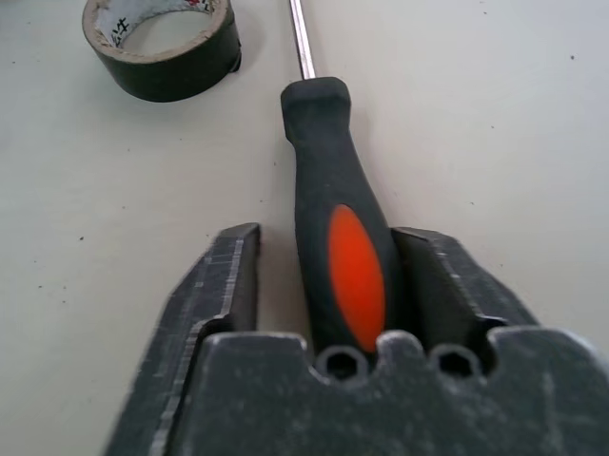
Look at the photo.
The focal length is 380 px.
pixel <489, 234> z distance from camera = 4.1 inches
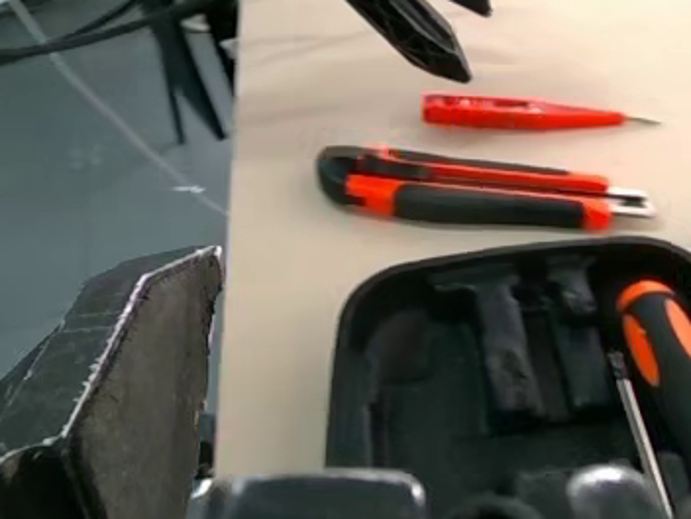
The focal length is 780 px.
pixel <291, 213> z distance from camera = 14.5 inches
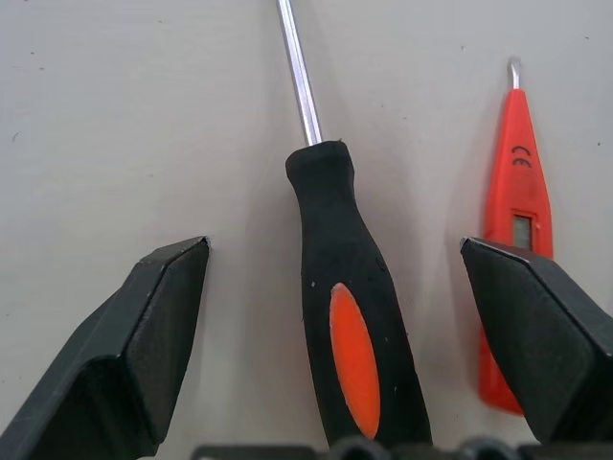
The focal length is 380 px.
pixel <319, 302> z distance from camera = 3.5 inches
